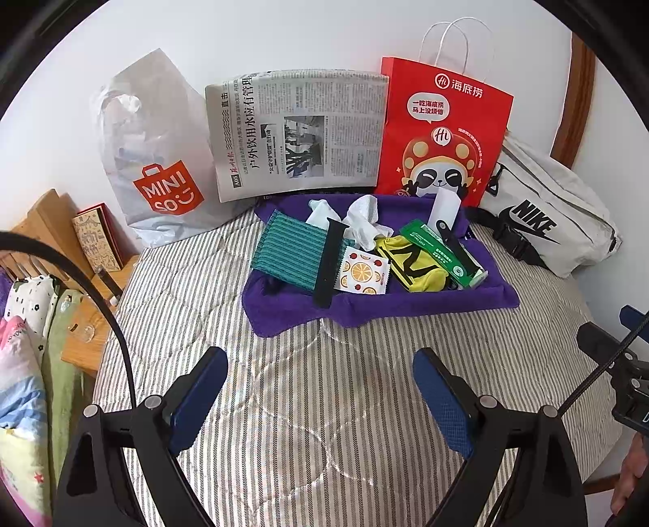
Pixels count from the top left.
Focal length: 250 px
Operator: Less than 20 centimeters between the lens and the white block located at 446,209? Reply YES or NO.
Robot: NO.
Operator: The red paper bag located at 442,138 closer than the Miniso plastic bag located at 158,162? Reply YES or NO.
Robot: NO.
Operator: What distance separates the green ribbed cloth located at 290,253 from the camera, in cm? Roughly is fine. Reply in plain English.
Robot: The green ribbed cloth located at 290,253 sits 29 centimeters from the camera.
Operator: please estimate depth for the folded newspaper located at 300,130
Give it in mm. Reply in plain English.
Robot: The camera is separated from the folded newspaper located at 300,130 by 327 millimeters.
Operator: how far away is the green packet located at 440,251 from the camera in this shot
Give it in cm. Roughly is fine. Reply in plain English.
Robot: The green packet located at 440,251 lies at roughly 32 centimeters from the camera.
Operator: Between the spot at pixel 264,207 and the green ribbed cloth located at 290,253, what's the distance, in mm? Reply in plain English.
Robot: The spot at pixel 264,207 and the green ribbed cloth located at 290,253 sit about 136 millimeters from each other.
